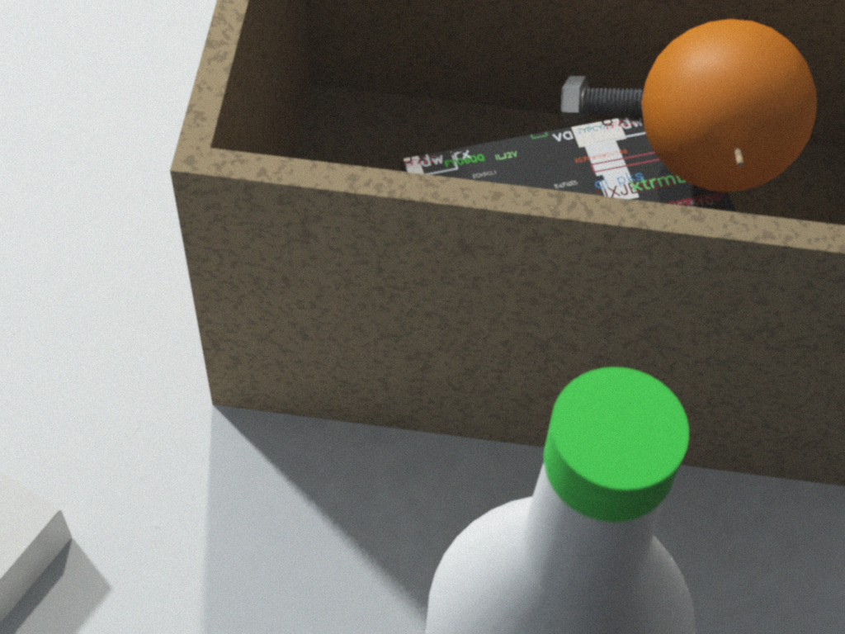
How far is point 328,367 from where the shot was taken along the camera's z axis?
62.5cm

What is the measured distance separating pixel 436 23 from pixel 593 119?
0.10 m

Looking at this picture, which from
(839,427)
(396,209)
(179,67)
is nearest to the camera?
(396,209)

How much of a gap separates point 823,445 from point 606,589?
0.949 ft

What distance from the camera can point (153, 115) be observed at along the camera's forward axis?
2.471 feet

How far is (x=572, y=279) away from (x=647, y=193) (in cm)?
10.6

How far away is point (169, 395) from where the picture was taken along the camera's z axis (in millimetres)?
669

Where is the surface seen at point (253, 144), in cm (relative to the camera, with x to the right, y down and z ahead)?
(-7.0, -7.1, 61.9)

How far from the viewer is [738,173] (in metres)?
0.59

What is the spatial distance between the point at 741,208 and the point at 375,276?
0.24 meters

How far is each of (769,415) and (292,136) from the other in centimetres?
26.8

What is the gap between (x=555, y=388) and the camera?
0.62 metres

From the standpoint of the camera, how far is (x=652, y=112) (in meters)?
0.60

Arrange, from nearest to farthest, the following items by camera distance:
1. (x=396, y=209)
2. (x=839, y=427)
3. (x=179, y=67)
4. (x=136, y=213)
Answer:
(x=396, y=209)
(x=839, y=427)
(x=136, y=213)
(x=179, y=67)

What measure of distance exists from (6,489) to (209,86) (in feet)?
0.63

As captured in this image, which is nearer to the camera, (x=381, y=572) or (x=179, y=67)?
(x=381, y=572)

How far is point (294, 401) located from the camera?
65.4cm

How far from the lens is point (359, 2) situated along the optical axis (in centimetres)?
70.9

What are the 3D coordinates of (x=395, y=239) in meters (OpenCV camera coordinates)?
(-0.010, -0.028, 0.541)

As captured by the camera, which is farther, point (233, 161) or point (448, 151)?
point (448, 151)

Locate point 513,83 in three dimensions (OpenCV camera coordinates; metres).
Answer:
(0.045, -0.116, 0.743)

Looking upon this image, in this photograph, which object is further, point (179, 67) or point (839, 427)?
point (179, 67)

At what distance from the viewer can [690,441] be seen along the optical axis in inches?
25.14
